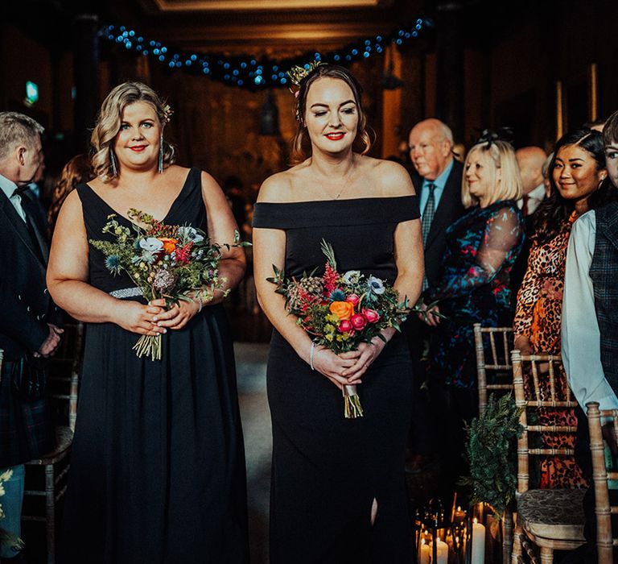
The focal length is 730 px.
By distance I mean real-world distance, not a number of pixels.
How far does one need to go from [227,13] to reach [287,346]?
38.0ft

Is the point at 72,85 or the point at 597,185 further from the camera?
the point at 72,85

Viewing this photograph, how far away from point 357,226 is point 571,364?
0.77 m

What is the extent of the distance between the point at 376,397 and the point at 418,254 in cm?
49

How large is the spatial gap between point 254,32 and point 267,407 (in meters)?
9.80

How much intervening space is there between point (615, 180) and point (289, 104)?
13.6m

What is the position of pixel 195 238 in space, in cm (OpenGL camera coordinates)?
(-39, 15, -247)

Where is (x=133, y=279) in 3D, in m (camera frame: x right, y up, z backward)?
(-0.60, 0.01, -2.48)

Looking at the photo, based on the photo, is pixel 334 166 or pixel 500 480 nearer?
pixel 334 166

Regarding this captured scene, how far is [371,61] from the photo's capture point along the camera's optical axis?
47.8ft

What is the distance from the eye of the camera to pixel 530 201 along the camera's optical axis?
4.73 m

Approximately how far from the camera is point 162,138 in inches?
108

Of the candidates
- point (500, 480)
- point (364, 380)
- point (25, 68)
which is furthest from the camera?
point (25, 68)

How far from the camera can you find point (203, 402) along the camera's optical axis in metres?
2.64

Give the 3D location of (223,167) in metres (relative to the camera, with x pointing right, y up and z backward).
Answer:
(-1.82, 2.42, -15.51)

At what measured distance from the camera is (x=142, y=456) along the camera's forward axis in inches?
102

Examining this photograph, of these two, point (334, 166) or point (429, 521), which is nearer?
point (334, 166)

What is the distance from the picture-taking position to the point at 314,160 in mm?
2422

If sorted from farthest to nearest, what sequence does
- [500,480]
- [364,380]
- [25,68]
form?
[25,68] → [500,480] → [364,380]

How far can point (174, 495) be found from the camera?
2592 millimetres

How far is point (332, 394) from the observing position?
7.68ft

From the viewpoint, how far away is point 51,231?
373 centimetres

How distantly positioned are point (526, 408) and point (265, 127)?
1178 cm
